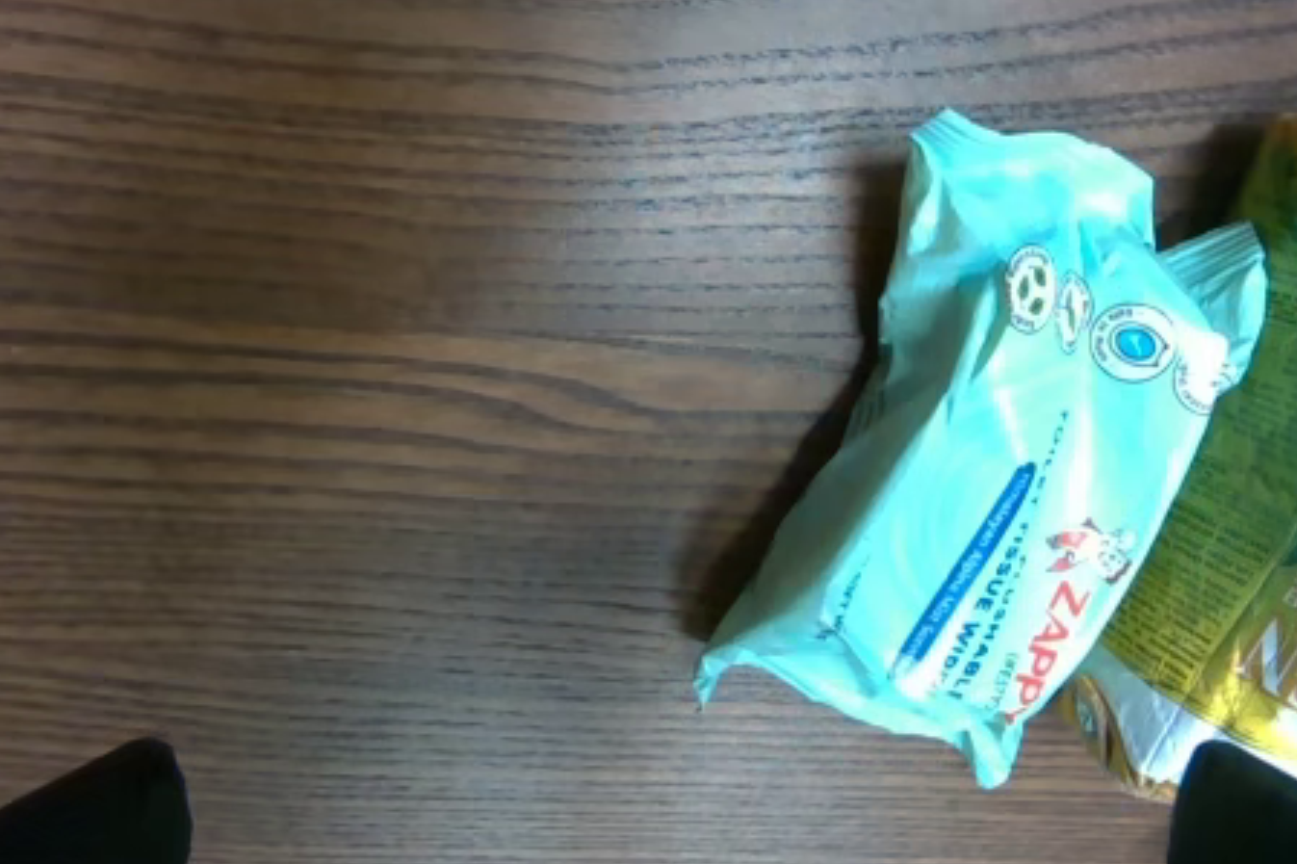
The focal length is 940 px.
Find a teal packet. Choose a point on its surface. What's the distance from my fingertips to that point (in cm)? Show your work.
Where the fingertips would meet: at (652, 794), depth ≈ 9.5 cm
Teal packet: at (969, 530), depth ≈ 17.1 cm
Forward = object depth − fingertip depth = 17.1 − 9.5 = 7.6 cm
Right of the fingertips ≈ 5.7 cm
Down from the fingertips ≈ -2.1 cm
Distance = √(forward² + right² + down²) = √(7.6² + 5.7² + (-2.1)²) = 9.7 cm
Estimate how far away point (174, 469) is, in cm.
18.6
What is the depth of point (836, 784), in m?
0.223
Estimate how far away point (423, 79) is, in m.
0.170
